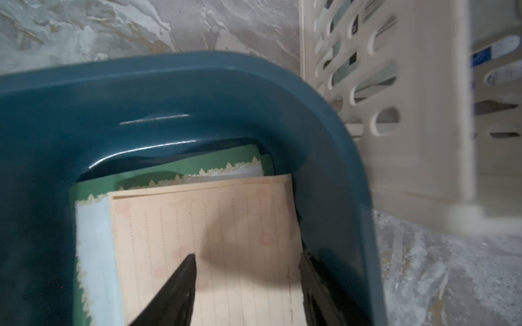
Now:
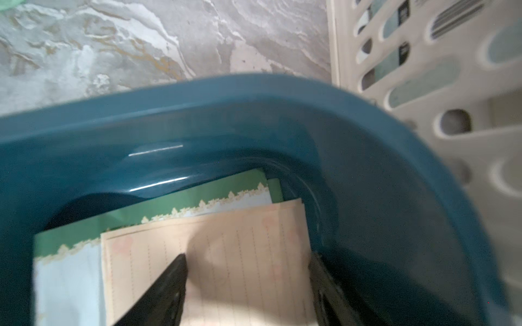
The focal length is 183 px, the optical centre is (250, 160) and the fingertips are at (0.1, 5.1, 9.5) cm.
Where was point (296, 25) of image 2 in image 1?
[272, 19]
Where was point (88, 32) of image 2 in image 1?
[89, 14]
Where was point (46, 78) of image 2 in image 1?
[51, 54]
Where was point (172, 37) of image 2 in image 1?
[165, 23]
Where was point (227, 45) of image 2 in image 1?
[213, 33]
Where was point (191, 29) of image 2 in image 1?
[181, 17]
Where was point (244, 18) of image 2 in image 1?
[228, 10]
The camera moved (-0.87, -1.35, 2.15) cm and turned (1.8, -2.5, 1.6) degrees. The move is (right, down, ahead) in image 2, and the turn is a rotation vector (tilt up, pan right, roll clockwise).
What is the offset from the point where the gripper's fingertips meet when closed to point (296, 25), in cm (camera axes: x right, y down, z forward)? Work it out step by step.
In image 1: (272, 19)
Lens distortion: small
Without the rotation = (272, 19) rotated by (-1.8, 2.5, -1.6) degrees = (276, 27)
Parallax in x = 276 - 296 = -20 px
Pixels from centre = 276 - 250 = 26 px
Depth = (focal length × move right - pixels from centre × move ahead) / parallax = (183 × (-0.87) - 26 × 2.15) / (-20) = (-159.21 - 55.9) / (-20) = -215.11 / (-20) = 10.8 cm
Right of the camera ≈ 2.7 cm
Down from the camera ≈ -7.5 cm
From the fingertips = (right, down, depth) - fingertips = (2.7, -7.5, 10.8) - (0.1, 5.1, 9.5) = (2.6, -12.6, 1.3) cm
If I closed now, would that point be between the fingertips? no
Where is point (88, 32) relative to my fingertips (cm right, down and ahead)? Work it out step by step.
In image 1: (89, 14)
Lens distortion: small
Without the rotation = (89, 14) rotated by (-1.8, 2.5, -1.6) degrees = (102, 32)
Parallax in x = 102 - 88 = 14 px
Pixels from centre = 102 - 250 = -148 px
Depth = (focal length × move right - pixels from centre × move ahead) / parallax = (183 × (-0.87) - (-148) × 2.15) / 14 = (-159.21 - (-318.2)) / 14 = 158.99 / 14 = 11.4 cm
Right of the camera ≈ -10.1 cm
Down from the camera ≈ -7.5 cm
From the fingertips = (right, down, depth) - fingertips = (-10.1, -7.5, 11.4) - (0.1, 5.1, 9.5) = (-10.2, -12.6, 1.9) cm
If I closed now, would that point be between the fingertips? no
